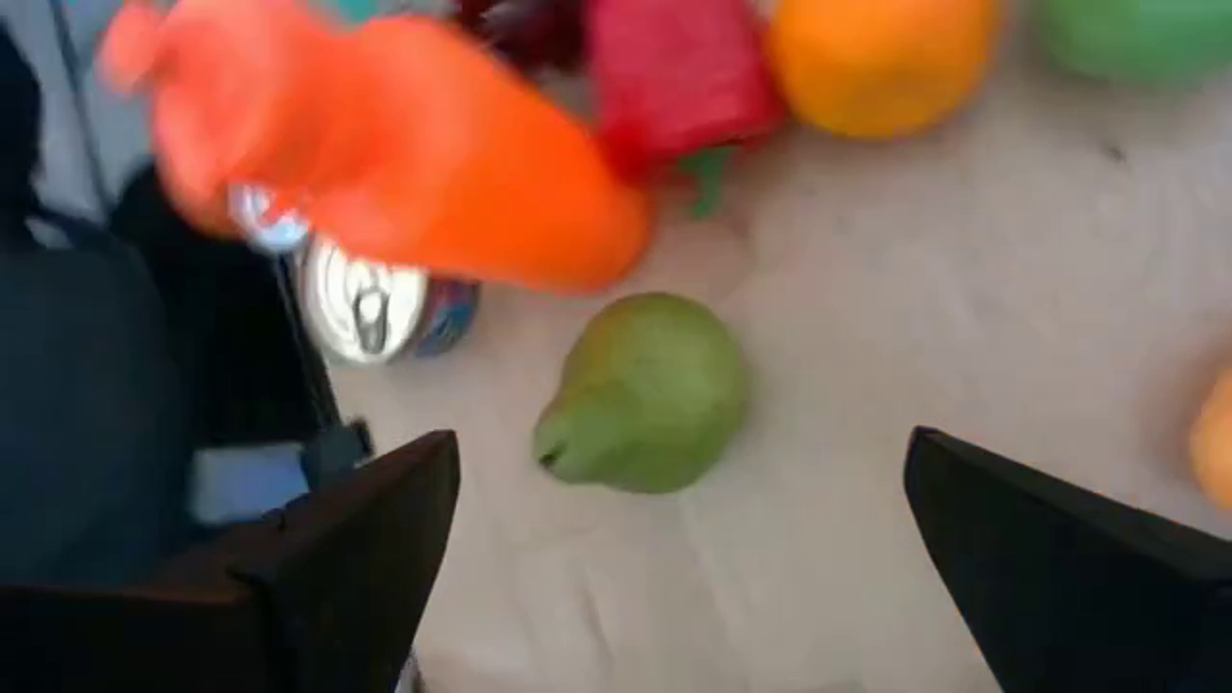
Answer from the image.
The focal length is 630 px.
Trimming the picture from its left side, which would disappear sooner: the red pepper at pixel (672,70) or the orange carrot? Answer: The orange carrot.
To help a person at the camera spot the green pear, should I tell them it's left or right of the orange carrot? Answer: Right.
